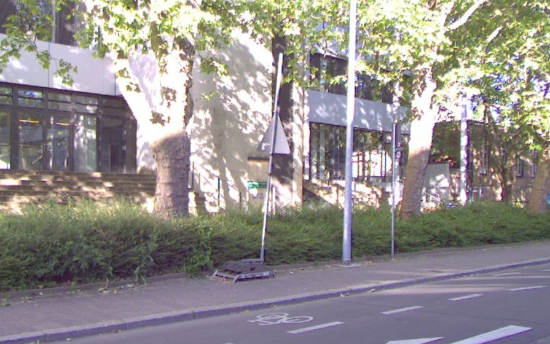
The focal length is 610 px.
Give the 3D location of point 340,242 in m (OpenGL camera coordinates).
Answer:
(1.44, -1.57, -14.37)

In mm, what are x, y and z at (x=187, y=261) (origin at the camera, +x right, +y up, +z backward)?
(-1561, -1534, -10737)

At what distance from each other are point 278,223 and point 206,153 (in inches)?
354

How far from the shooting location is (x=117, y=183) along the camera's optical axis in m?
18.9

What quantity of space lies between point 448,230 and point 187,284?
993cm

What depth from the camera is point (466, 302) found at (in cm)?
963

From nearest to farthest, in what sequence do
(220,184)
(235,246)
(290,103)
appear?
(235,246) < (220,184) < (290,103)

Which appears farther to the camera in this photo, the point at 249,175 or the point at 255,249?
the point at 249,175

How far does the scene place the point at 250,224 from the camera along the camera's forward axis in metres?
12.9

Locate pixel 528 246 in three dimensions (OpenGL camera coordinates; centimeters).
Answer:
(758, -219, -2014)

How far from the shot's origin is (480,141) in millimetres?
55247

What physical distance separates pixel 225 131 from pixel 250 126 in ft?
4.46

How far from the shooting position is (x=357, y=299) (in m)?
9.84

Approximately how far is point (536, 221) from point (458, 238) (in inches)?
231

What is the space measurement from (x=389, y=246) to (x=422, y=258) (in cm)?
83

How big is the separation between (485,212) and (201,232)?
1394 centimetres

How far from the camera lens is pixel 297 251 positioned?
13078 mm

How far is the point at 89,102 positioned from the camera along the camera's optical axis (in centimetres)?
2405

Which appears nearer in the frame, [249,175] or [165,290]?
[165,290]

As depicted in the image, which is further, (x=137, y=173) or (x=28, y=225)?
(x=137, y=173)

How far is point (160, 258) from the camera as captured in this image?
10.3m

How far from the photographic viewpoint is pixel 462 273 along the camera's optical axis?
13805 mm

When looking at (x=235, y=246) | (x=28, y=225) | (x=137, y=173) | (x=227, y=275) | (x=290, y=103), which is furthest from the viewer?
(x=290, y=103)
